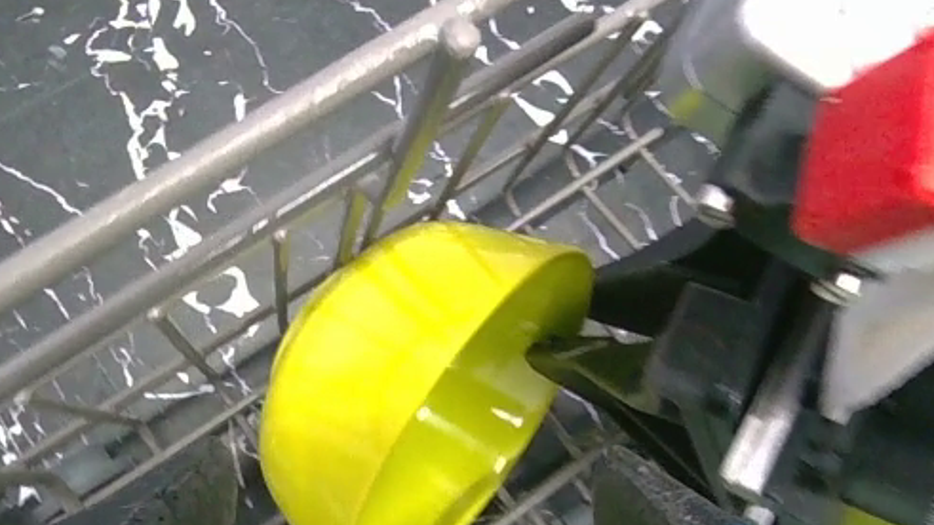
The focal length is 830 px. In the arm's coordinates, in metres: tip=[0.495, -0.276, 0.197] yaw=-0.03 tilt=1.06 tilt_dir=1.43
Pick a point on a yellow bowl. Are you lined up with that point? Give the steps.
Yellow bowl: pixel (408, 398)
Spot straight below the gripper: (377, 467)
Gap right in the image ~ 0.006 m
Gap up in the image ~ 0.015 m
Image right, in the arm's axes = (cos(yaw), sin(yaw)) = (cos(-0.03), sin(-0.03)) = (1.000, -0.030)
Image up, in the arm's axes = (-sin(yaw), cos(yaw)) = (0.030, 1.000)
Move = gap right * image right + gap up * image up = 0.006 * (1.000, -0.030) + 0.015 * (0.030, 1.000) = (0.006, 0.015) m
Goal = tip + move = (0.495, -0.276) + (0.006, 0.015) = (0.501, -0.261) m
Distance to move = sqrt(0.006**2 + 0.015**2) = 0.016 m
Lined up (within 0.02 m)? 0.016 < 0.02, so yes
